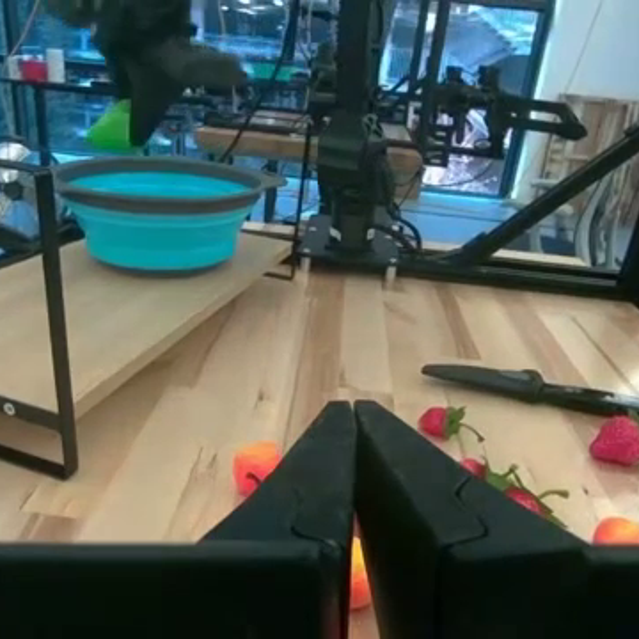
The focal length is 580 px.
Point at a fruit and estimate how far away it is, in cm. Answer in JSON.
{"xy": [629, 437], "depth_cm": 40.0}
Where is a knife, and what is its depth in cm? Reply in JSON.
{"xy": [519, 384], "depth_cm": 47.9}
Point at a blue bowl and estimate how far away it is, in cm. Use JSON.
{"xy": [164, 206], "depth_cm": 47.7}
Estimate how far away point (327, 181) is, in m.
0.70
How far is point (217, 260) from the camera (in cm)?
55.4
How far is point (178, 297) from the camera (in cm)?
49.4
